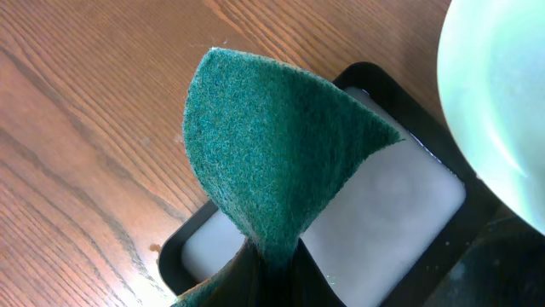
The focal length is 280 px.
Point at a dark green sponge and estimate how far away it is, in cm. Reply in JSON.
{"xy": [283, 136], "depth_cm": 7.8}
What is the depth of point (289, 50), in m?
0.303
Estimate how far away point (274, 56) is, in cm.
30.0
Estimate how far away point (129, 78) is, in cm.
28.6
